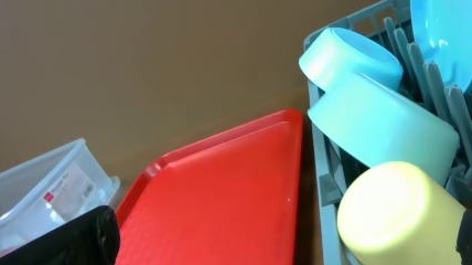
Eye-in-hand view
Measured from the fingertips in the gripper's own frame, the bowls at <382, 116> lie 6 cm right, 4 cm down and 13 cm forward.
